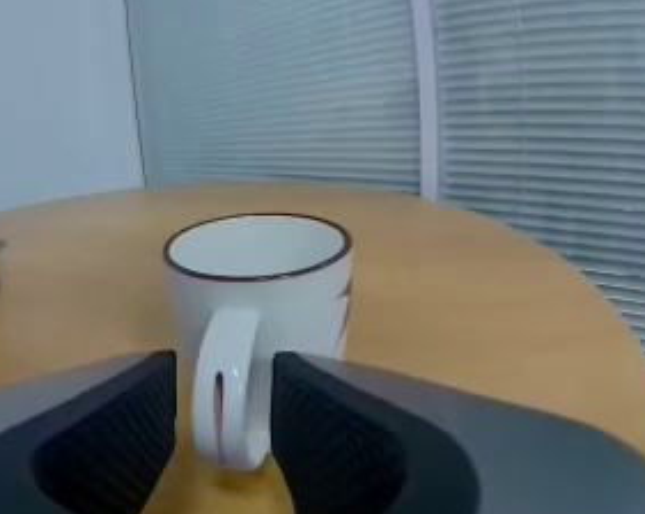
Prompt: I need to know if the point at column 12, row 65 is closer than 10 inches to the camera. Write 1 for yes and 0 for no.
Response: 0

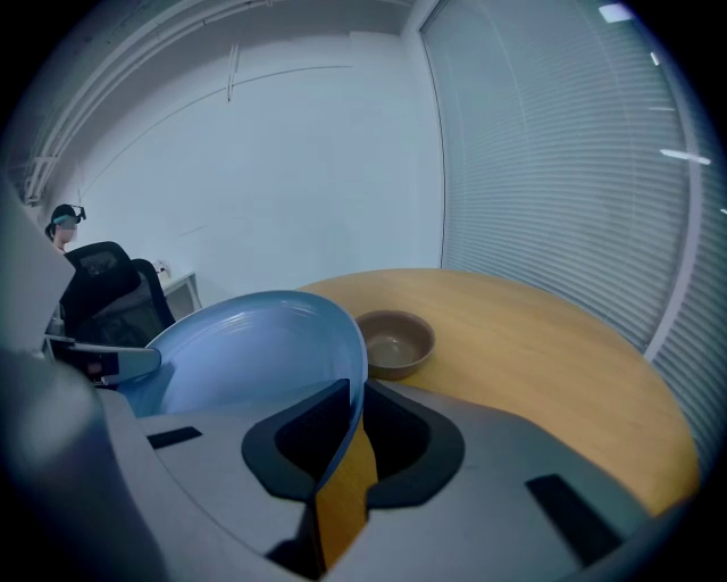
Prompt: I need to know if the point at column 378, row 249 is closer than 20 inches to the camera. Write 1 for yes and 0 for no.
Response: 0

